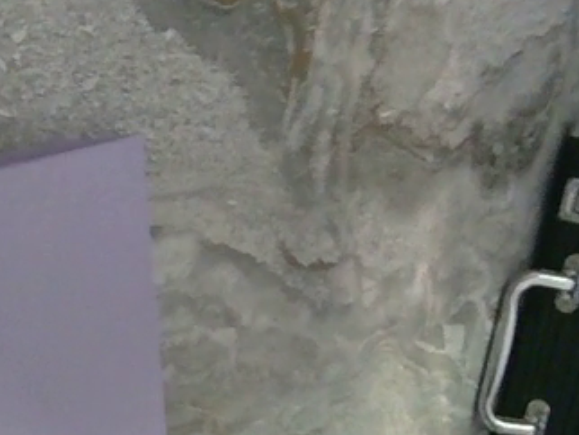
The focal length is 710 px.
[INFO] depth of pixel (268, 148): 24.2 cm
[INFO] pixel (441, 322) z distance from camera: 38.3 cm
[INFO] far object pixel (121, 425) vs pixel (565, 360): pixel (565, 360)
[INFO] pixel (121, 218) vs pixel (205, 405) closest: pixel (121, 218)
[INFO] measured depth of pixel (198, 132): 21.4 cm
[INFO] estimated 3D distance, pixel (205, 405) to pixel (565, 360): 29.0 cm
